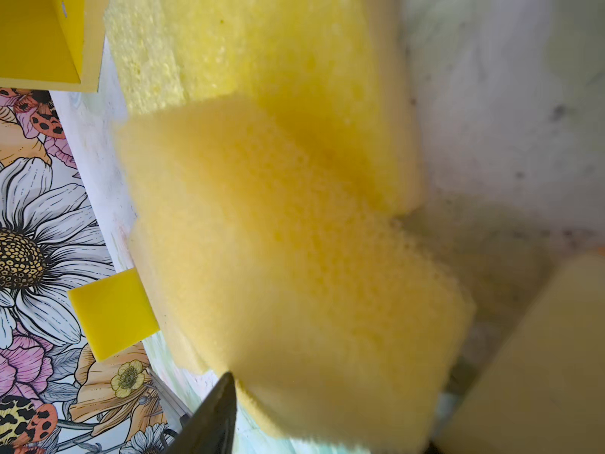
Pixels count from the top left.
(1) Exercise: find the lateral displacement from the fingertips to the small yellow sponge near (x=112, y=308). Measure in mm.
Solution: left 223
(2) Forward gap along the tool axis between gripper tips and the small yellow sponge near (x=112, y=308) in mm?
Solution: 179
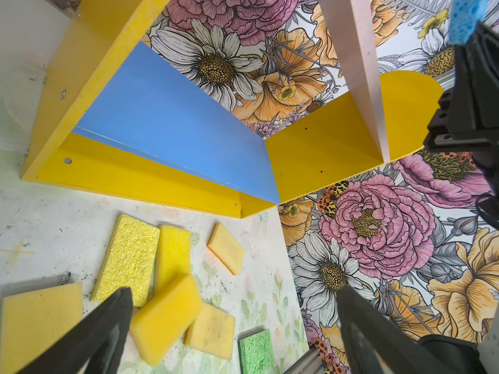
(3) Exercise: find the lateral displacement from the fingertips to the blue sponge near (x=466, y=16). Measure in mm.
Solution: right 180
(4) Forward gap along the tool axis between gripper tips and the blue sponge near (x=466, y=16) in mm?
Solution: 133
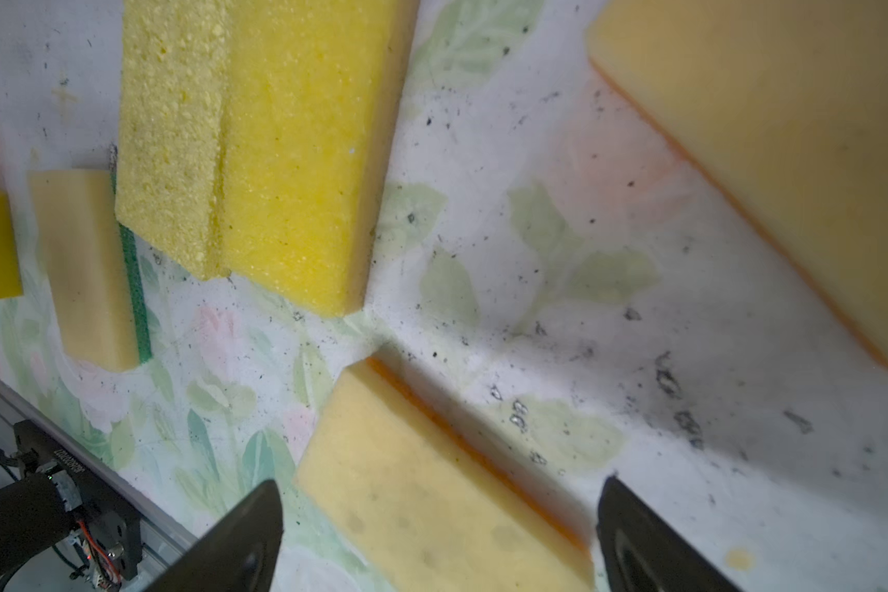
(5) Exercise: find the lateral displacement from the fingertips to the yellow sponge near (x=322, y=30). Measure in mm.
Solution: left 38
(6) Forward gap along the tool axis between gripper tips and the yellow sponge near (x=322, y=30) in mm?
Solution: 83
